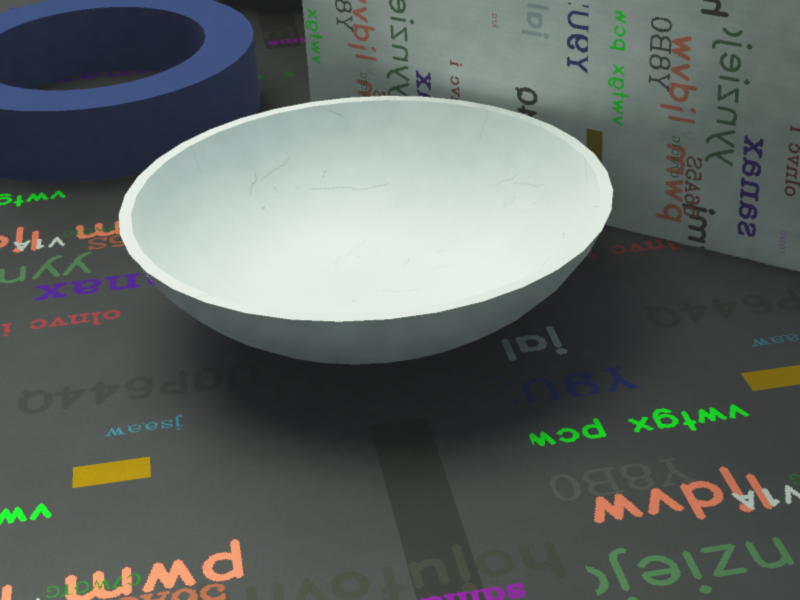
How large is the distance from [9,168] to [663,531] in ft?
0.827

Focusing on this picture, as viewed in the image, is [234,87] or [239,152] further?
[234,87]

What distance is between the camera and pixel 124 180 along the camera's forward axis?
1.509 feet

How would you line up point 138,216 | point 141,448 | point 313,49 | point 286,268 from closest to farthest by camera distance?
point 141,448 < point 138,216 < point 286,268 < point 313,49

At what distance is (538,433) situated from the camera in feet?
1.101

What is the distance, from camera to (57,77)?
21.01 inches

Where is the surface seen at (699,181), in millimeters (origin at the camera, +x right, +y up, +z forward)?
(80, 32, 395)

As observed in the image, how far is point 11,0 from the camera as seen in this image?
0.613 m

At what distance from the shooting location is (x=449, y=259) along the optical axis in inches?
15.69

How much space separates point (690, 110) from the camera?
0.387m

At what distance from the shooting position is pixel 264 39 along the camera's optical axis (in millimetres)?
560

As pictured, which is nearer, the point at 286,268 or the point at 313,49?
the point at 286,268

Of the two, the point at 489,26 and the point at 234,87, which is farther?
the point at 234,87

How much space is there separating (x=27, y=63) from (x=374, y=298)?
0.206 meters

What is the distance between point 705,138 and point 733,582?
13.9cm

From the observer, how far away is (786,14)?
1.181ft

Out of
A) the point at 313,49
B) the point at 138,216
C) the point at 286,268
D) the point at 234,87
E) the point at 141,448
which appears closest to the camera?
the point at 141,448

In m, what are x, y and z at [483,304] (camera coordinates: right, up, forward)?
(0.018, -0.001, 0.327)

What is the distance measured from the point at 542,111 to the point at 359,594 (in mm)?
170

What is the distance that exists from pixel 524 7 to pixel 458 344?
107 mm

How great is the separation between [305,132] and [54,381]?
107mm

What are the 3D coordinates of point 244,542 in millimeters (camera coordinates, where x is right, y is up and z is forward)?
(-32, -50, 308)

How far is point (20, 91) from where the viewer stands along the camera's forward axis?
46.3 centimetres
